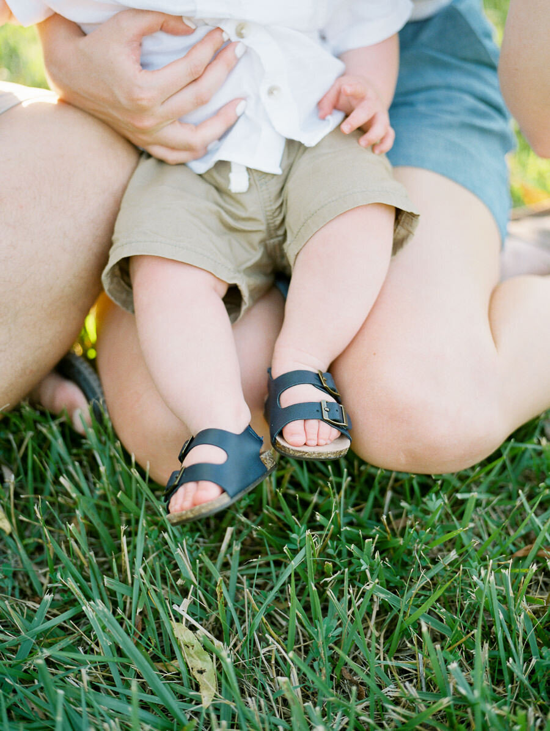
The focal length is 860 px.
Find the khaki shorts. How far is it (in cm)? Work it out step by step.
Position in the image: (247, 215)
Edges: (112, 248), (396, 182)
Span in the image = √((396 − 112)² + (248 − 182)²) = 292 px
Actual span ≈ 27.0 cm
Distance from the camera = focal length × actual span / span in the image = 860 × 27.0 / 292 = 79.5 cm
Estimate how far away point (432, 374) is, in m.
0.775
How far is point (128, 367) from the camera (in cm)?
83.9
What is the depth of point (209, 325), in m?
0.746
